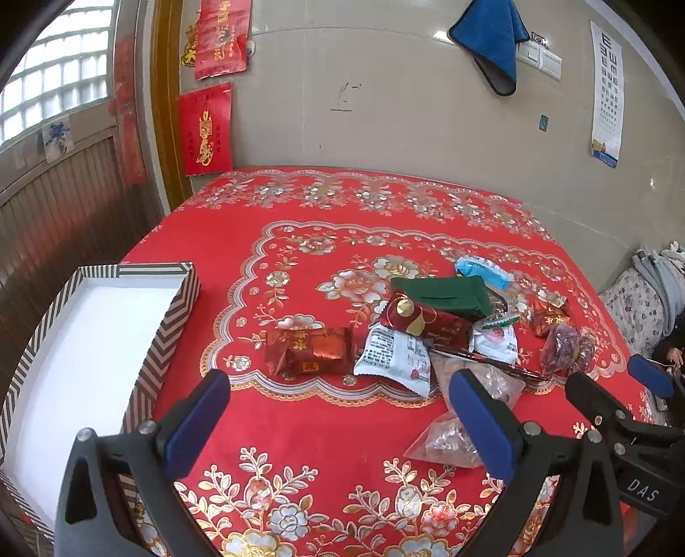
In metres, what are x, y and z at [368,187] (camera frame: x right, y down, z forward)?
(0.065, -0.233, 0.532)

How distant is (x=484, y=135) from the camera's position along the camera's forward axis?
20.53 inches

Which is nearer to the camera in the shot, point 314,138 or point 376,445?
point 376,445

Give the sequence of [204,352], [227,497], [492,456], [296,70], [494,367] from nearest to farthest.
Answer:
[492,456]
[227,497]
[494,367]
[204,352]
[296,70]

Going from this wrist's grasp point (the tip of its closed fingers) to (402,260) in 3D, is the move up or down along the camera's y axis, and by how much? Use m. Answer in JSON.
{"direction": "up", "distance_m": 0.080}

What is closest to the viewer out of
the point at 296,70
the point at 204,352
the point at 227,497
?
the point at 227,497

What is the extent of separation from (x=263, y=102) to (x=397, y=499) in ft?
2.54

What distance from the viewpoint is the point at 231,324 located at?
0.24m

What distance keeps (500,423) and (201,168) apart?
2.681ft

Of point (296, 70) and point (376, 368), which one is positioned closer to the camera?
point (376, 368)

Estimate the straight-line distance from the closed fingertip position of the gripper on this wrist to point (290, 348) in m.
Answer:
0.08

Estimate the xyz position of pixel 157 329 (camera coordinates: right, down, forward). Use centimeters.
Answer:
(-15.3, 3.0, 18.3)

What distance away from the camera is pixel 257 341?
0.23 meters

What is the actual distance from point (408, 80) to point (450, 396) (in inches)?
26.64

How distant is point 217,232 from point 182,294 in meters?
0.18

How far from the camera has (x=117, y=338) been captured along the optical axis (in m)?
0.21

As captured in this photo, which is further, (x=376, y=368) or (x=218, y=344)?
(x=218, y=344)

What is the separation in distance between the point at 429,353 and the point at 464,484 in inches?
4.61

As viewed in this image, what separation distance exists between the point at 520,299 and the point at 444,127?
1.615 feet

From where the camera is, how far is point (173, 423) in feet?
0.21

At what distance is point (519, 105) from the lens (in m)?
0.43

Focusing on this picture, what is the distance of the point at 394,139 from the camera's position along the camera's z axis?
57.1 cm

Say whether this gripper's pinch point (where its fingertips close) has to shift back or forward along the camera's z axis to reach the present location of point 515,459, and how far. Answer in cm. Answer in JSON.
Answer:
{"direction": "back", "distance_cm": 7.8}

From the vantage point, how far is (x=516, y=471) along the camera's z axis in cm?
4.8

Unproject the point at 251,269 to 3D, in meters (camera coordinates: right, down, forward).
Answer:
(-0.106, -0.031, 0.307)

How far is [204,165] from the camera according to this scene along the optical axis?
612mm

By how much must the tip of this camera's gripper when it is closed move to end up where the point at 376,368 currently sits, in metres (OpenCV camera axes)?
(0.029, 0.022, 0.063)
